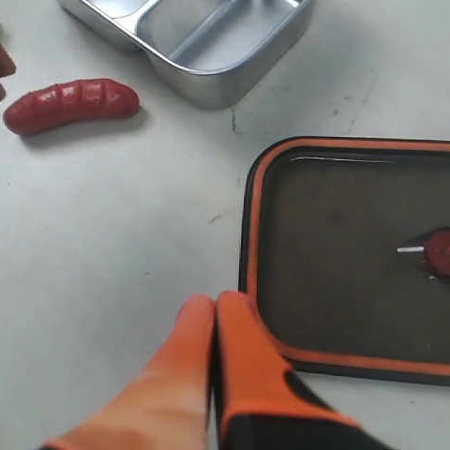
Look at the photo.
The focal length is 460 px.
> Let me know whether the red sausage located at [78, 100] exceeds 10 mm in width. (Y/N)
Y.
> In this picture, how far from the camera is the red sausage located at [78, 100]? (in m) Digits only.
0.322
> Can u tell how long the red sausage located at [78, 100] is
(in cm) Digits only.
9.1
